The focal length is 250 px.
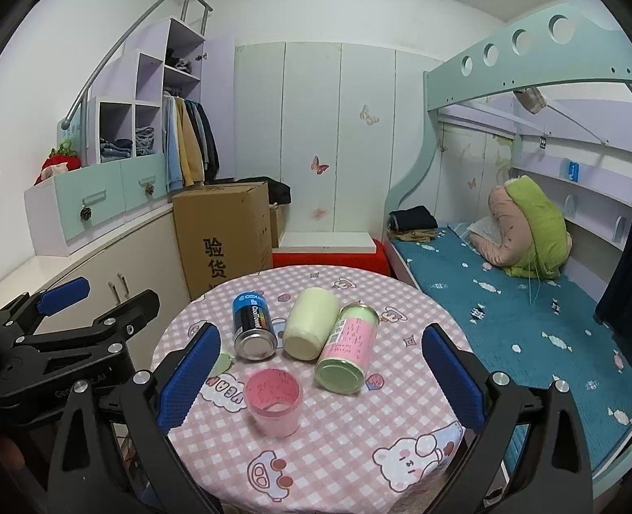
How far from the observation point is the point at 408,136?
1582 mm

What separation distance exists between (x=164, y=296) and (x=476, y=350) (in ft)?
4.45

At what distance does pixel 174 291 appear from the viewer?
3.853 ft

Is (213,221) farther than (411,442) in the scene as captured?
Yes

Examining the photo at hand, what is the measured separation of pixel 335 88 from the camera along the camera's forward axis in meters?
1.46

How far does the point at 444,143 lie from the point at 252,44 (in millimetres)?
1612

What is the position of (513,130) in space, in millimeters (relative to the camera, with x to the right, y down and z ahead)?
(1648, -1055, 1426)

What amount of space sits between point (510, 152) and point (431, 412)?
7.385 feet

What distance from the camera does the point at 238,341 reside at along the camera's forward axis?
34.1 cm

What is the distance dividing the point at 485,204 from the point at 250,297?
6.840ft

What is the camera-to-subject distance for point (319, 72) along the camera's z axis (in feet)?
4.63

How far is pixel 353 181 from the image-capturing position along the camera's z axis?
1740 millimetres

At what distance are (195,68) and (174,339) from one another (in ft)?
6.10

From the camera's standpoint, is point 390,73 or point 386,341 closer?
point 386,341

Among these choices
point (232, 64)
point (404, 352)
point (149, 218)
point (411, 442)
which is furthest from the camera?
point (232, 64)

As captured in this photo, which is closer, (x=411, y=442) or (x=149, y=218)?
(x=411, y=442)

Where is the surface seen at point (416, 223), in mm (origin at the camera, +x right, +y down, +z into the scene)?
(664, -222, 1566)

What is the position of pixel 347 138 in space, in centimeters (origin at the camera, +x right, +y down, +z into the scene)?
(21.8, -82.5, 161.1)

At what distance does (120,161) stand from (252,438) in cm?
114.7

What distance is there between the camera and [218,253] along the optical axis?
1200mm

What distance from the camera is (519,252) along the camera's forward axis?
1.09m

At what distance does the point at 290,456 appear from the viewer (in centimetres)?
22.0

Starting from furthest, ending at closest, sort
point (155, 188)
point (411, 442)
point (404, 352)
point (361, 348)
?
point (155, 188)
point (404, 352)
point (361, 348)
point (411, 442)
